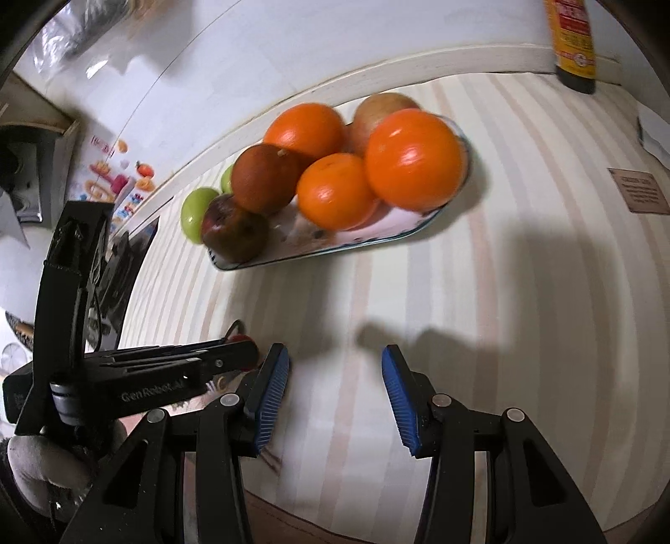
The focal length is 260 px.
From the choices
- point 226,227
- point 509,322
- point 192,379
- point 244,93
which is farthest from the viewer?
point 244,93

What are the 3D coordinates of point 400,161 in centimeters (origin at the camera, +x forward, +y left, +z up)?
(12.4, -3.5, 6.6)

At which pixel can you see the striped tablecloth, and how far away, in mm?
(524, 293), 127 mm

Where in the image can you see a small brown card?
[639,191]

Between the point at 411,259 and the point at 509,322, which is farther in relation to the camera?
the point at 411,259

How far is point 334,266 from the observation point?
0.669 feet

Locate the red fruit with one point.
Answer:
(240,338)

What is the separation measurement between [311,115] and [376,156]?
96 mm

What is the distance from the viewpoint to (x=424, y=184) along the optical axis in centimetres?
12.4

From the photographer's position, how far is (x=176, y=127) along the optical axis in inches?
14.54

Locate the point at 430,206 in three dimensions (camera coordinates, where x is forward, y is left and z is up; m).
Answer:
(0.137, -0.055, 0.045)

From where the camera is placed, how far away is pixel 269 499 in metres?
0.145

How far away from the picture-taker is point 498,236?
0.148 metres

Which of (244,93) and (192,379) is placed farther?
(244,93)

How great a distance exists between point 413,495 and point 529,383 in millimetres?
93

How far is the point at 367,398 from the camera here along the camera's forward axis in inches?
5.92

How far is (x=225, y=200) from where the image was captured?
202 millimetres

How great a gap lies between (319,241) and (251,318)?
9.4 cm

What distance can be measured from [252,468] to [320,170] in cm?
23.5

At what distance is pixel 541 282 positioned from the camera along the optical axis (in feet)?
0.401
